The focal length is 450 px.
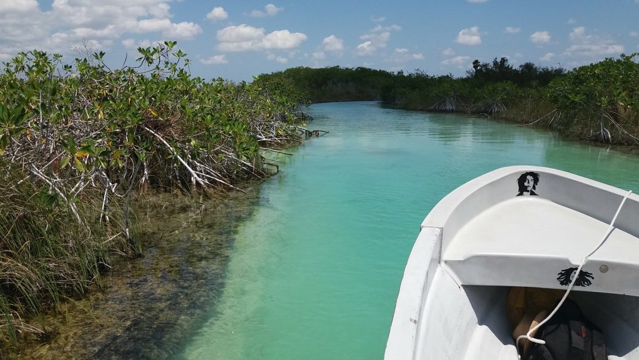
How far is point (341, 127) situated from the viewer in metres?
18.6

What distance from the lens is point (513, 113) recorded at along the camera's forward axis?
19.7m

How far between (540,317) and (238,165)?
18.6 feet

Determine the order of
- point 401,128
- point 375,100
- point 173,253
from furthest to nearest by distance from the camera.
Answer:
point 375,100
point 401,128
point 173,253

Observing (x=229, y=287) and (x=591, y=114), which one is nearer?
(x=229, y=287)

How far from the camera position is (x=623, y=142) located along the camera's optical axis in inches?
467

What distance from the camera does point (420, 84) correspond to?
35.2m

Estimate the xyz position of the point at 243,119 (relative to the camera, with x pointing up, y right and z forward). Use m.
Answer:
(1.13, -1.42, 8.32)

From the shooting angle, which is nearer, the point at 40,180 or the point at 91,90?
the point at 40,180

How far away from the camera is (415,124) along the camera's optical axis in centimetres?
1975

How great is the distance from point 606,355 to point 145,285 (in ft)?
11.1

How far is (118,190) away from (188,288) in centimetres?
243

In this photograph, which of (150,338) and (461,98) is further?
(461,98)

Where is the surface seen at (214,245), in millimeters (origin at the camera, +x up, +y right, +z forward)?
(-721, -1152, 4906)

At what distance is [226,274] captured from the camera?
423cm

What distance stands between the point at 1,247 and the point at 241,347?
5.79 ft

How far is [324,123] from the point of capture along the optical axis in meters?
20.8

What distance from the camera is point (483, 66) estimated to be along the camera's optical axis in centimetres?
3284

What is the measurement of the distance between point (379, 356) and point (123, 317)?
190 cm

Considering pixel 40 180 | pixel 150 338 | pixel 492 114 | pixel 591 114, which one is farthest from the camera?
pixel 492 114

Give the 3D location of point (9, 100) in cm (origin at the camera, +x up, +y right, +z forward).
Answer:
(69, -270, 391)

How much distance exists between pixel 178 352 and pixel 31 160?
207cm

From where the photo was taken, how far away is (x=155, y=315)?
3395mm
